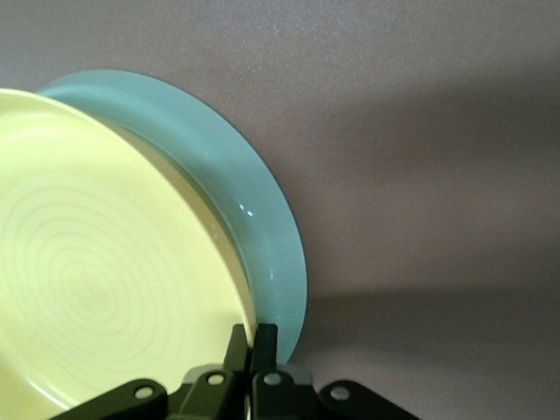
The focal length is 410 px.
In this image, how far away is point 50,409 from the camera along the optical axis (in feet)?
0.705

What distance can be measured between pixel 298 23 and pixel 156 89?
0.210 feet

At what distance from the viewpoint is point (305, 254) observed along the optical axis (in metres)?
0.170

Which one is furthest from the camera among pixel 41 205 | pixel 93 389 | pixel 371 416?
pixel 93 389

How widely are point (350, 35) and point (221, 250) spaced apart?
0.087 metres

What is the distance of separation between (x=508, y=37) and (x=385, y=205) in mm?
68

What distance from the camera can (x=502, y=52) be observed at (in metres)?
0.126

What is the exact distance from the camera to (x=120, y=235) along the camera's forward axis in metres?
0.172

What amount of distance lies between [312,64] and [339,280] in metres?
0.086

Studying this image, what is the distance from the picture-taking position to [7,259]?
7.87 inches

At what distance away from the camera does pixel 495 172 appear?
13.8 cm

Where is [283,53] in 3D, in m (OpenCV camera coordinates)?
(0.001, -0.057, 0.147)

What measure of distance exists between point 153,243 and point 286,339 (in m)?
0.070

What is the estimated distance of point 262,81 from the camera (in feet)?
0.503

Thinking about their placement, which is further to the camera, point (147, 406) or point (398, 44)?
point (398, 44)

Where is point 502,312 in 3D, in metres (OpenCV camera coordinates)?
(0.083, 0.038, 0.152)

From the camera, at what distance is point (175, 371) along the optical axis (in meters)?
0.189

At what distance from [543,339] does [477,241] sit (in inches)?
1.78

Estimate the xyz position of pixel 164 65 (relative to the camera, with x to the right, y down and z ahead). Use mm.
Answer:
(-47, -58, 164)

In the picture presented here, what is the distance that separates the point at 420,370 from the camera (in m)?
0.171

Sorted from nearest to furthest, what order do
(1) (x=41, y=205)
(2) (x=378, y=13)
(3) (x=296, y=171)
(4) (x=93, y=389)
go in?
(2) (x=378, y=13), (3) (x=296, y=171), (1) (x=41, y=205), (4) (x=93, y=389)

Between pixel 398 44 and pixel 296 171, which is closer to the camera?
pixel 398 44

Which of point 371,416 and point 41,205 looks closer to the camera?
point 371,416
